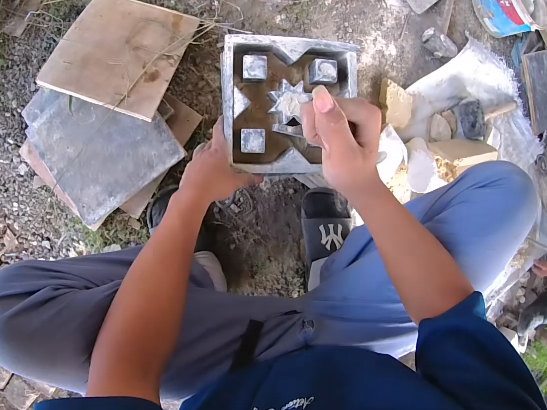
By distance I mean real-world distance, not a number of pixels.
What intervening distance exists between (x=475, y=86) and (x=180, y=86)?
0.771 meters

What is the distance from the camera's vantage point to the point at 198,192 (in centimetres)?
39.4

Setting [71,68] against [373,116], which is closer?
[373,116]

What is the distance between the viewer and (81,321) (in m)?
0.258

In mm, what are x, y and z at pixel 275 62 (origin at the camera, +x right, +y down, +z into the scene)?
(8, -257, 513)

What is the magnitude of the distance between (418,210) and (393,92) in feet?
1.020

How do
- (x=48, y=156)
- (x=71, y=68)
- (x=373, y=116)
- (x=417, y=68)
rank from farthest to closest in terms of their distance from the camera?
(x=417, y=68) > (x=48, y=156) > (x=71, y=68) > (x=373, y=116)

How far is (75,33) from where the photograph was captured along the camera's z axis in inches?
16.54

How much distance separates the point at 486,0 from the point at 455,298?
31.44 inches

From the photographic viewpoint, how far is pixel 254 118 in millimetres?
530

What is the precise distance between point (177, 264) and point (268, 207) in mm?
352

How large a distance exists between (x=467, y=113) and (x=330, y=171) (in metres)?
0.620

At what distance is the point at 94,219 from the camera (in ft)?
1.690

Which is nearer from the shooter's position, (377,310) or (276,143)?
(377,310)

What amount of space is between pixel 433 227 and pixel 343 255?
0.213 m

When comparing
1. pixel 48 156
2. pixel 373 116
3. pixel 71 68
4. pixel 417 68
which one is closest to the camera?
pixel 373 116

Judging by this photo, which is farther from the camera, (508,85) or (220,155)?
(508,85)

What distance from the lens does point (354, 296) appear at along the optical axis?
1.487ft

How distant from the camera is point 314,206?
2.102 feet

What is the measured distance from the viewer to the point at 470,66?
25.12 inches

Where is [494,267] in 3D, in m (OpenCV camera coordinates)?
(0.313, 0.093, 0.342)

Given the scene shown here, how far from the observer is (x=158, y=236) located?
0.342 meters

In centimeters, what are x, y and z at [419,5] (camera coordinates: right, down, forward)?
(38.6, -48.7, 58.6)
